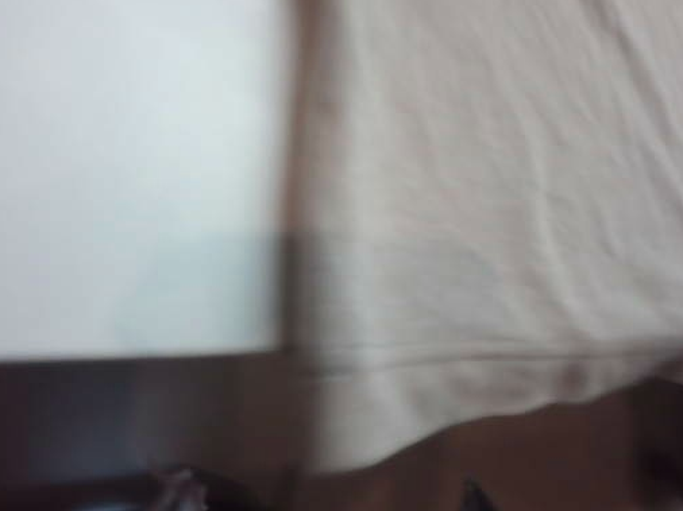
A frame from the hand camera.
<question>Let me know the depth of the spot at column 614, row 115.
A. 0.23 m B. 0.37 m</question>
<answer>A.</answer>
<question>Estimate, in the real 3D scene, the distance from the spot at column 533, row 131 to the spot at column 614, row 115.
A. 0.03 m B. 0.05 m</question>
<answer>B.</answer>
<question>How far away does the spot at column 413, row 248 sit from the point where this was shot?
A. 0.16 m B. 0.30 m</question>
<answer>A.</answer>
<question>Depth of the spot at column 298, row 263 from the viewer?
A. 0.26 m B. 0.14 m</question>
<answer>B.</answer>
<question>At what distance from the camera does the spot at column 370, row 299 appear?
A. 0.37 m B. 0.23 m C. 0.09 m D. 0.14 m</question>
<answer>D.</answer>
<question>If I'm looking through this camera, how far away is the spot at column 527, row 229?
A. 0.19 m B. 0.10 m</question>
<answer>A.</answer>
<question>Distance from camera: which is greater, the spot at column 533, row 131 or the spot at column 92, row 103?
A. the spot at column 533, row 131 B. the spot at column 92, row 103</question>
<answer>A.</answer>
